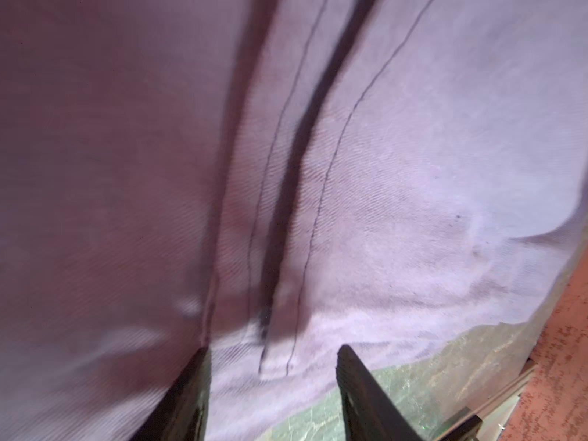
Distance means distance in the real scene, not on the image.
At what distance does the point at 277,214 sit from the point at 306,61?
0.153ft

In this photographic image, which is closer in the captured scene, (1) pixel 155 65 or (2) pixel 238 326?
(1) pixel 155 65

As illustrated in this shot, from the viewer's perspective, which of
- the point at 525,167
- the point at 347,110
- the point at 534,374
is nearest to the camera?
the point at 347,110

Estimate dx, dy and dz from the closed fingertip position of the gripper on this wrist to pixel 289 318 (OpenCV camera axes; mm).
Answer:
(5, -11, 9)

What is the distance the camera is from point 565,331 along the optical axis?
1.557ft

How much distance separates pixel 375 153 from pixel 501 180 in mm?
76

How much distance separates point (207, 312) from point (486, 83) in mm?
132

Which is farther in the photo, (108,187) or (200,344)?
(200,344)

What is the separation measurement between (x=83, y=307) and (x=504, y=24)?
6.43 inches

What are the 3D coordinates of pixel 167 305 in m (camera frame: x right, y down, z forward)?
(-0.045, 0.029, 0.085)

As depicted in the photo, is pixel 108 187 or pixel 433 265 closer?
pixel 108 187

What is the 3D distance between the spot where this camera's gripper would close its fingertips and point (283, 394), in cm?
4.6

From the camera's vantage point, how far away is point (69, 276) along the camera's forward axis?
6.7cm

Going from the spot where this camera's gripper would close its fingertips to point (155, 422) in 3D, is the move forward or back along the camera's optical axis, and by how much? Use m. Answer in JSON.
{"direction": "back", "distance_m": 0.035}

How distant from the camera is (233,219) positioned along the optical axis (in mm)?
86

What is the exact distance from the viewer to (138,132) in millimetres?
65

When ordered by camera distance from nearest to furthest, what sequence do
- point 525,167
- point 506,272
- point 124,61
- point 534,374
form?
1. point 124,61
2. point 525,167
3. point 506,272
4. point 534,374

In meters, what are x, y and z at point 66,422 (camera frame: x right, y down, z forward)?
(-0.077, 0.064, 0.078)

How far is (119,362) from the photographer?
3.24 inches

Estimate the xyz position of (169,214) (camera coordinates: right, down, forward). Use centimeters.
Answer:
(-4.0, -0.2, 7.6)

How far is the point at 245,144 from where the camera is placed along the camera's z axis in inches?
3.07

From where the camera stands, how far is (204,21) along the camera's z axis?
63 millimetres

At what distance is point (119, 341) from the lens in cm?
8.0

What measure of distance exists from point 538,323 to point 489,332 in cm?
18.9

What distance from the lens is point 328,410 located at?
0.578 feet

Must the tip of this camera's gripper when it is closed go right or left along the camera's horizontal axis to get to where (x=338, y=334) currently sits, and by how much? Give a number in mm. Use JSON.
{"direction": "right", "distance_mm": 29}

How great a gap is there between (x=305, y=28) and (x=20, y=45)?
0.067 meters
